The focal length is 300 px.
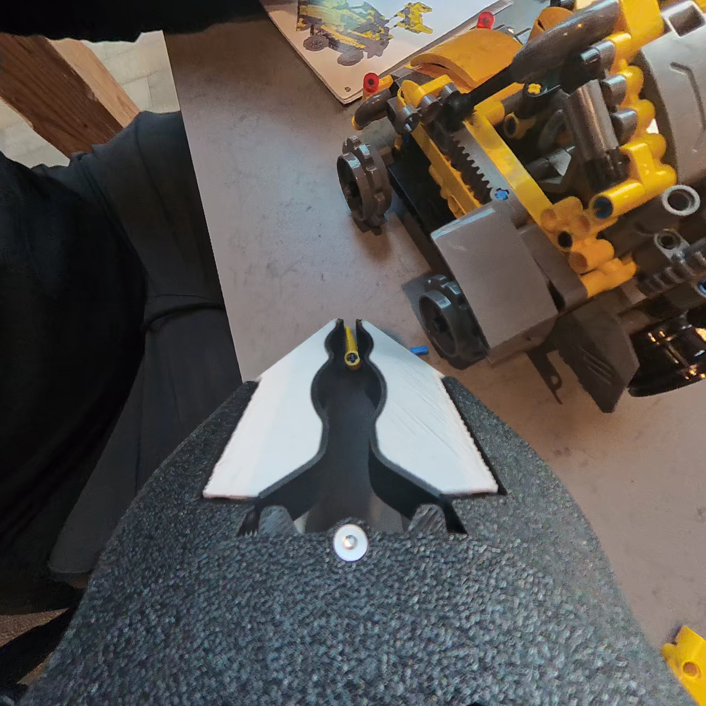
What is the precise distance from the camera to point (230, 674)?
3.8cm

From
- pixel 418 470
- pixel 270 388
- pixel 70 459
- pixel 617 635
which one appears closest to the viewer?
pixel 617 635

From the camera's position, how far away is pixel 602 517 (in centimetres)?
12.7

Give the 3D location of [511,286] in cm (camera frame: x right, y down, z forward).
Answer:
(4.8, -2.0, 9.0)

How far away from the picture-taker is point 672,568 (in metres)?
0.121

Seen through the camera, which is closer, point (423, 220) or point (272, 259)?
point (423, 220)

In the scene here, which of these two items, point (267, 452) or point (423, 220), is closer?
point (267, 452)

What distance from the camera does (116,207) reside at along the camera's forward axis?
1.000ft

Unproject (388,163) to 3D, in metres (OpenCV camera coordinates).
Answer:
(0.019, -0.098, 0.153)

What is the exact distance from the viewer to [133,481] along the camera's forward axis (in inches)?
9.32

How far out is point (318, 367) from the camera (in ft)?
0.333

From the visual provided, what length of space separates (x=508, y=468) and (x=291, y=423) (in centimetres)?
5.4

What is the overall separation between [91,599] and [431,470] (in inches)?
2.56

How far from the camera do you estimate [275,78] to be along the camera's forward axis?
19.2 cm

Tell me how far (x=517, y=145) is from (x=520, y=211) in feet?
0.119

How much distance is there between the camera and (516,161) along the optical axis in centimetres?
10.2

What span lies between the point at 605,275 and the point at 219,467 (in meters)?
0.123

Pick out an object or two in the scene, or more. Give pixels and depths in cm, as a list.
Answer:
- booklet [366, 34]: 18.9 cm
